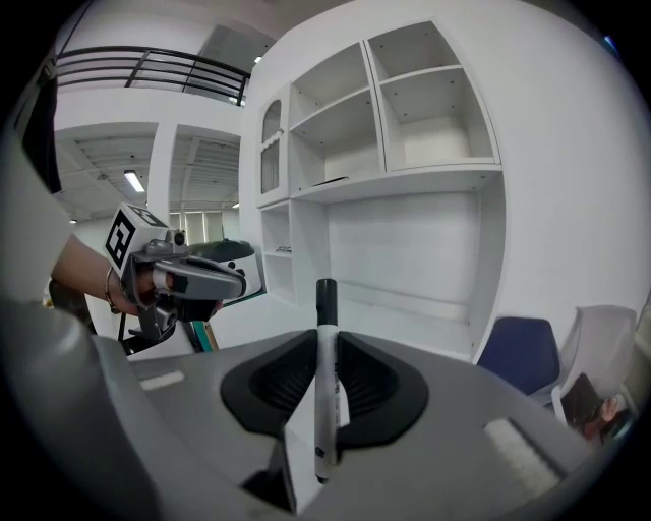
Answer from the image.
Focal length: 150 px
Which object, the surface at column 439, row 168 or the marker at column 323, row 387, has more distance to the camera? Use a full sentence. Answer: Between the surface at column 439, row 168 and the marker at column 323, row 387, the more distant from the lens is the surface at column 439, row 168.
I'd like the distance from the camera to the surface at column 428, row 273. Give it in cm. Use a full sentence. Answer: From where the picture was taken, the surface at column 428, row 273 is about 55.4 cm away.
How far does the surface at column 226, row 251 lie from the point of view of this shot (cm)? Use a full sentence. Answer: The surface at column 226, row 251 appears at a camera distance of 93.5 cm.
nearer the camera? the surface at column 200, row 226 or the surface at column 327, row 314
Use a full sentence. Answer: Comparing how far the surface at column 200, row 226 and the surface at column 327, row 314 are from the camera, the nearer is the surface at column 327, row 314.
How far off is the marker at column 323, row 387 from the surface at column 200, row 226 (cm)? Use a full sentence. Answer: A string stretched from the surface at column 200, row 226 to the marker at column 323, row 387 would measure 660.0 cm.
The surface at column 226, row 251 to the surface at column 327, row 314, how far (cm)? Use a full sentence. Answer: The surface at column 226, row 251 and the surface at column 327, row 314 sit about 108.0 cm from each other.
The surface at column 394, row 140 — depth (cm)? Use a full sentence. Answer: The z-distance from the camera to the surface at column 394, row 140 is 39.0 cm.
